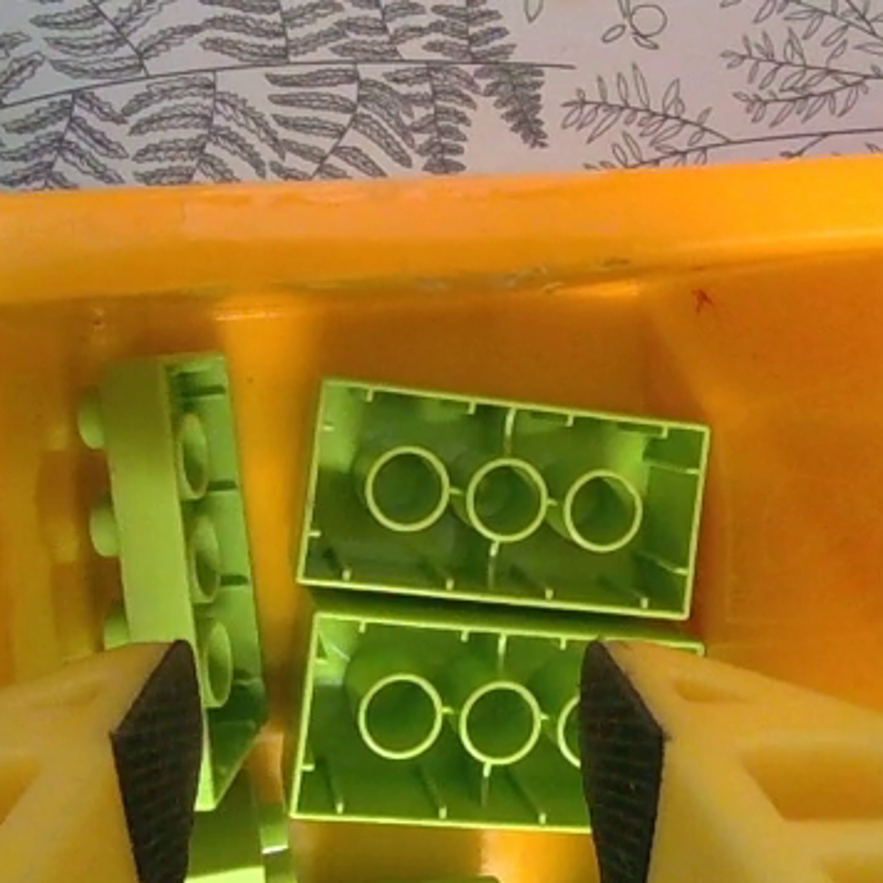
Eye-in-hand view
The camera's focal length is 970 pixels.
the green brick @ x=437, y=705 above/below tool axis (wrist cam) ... 4.4 cm down.
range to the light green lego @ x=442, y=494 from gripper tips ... 5.8 cm.
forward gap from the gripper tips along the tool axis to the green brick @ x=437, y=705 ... 3.9 cm.
